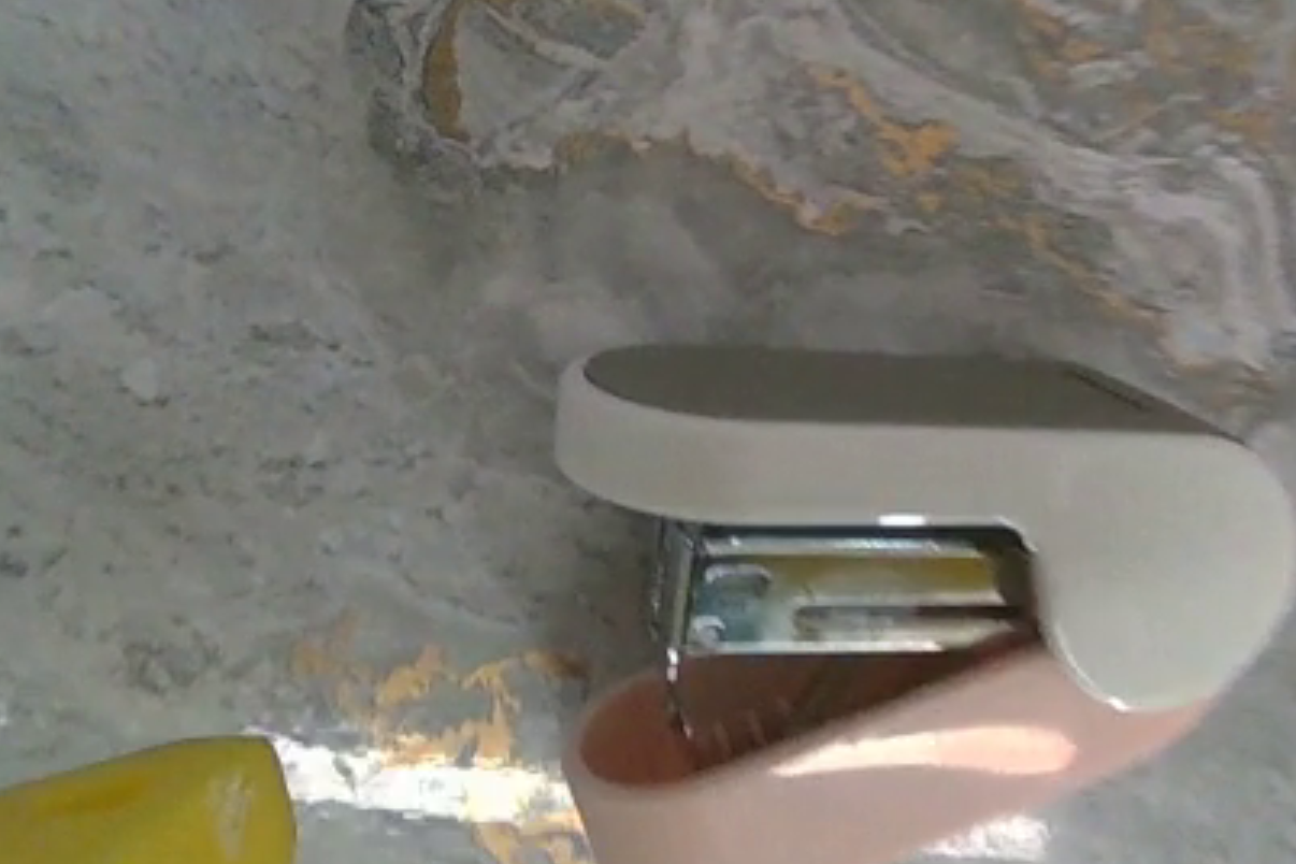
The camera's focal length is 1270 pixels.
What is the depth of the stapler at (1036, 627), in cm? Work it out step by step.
Actual size: about 5.6 cm
Edge pixels: (652, 640), (1277, 620)
Size in pixels = sqrt((1277 - 652)^2 + (640 - 620)^2) = 625 px
Distance from the camera = focal length * actual size / size in pixels = 1270 * 5.6 / 625 = 11.4 cm
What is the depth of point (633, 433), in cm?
9.9
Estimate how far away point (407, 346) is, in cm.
11.4
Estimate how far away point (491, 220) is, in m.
0.114
